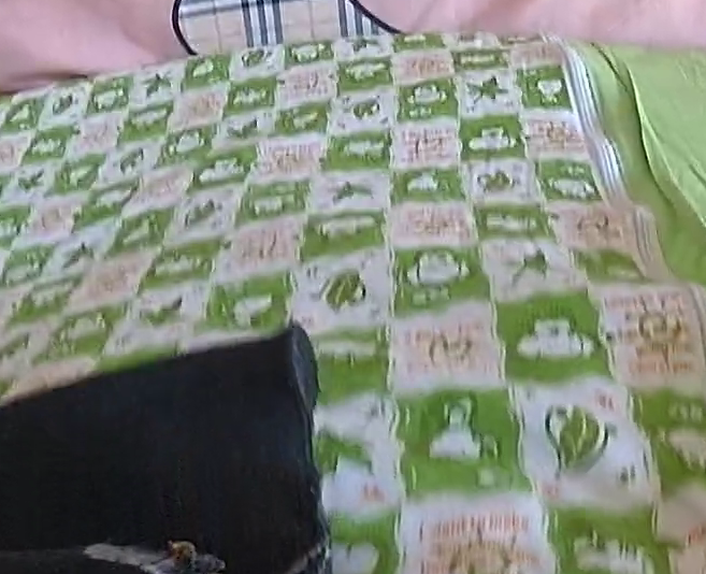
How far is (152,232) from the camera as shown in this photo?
36.7cm

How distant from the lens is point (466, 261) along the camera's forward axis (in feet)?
0.930

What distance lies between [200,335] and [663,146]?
0.296 m

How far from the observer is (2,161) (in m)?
0.469

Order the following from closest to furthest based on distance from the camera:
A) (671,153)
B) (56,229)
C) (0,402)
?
(0,402) → (671,153) → (56,229)

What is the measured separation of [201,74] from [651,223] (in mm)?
349

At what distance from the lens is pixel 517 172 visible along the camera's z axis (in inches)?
14.34

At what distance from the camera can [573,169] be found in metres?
0.363

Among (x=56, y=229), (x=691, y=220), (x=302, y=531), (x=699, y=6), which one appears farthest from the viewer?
(x=699, y=6)

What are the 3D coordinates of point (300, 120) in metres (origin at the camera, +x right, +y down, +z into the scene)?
(-0.031, -0.112, 0.434)

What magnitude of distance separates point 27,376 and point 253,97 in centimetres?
27.8

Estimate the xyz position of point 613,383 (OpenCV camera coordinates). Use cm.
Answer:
(9.0, 2.8, 21.3)

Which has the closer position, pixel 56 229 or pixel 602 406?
pixel 602 406

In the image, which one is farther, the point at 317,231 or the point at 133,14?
the point at 133,14

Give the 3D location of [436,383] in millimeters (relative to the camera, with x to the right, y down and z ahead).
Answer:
(29, 32, 223)

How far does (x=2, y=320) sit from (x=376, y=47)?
0.330 meters

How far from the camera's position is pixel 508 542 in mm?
163

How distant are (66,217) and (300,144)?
6.28 inches

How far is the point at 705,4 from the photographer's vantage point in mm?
482

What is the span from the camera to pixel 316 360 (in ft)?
0.785

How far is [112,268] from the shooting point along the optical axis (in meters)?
0.343

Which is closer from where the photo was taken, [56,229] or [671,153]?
[671,153]

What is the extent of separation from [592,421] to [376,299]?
0.104 metres
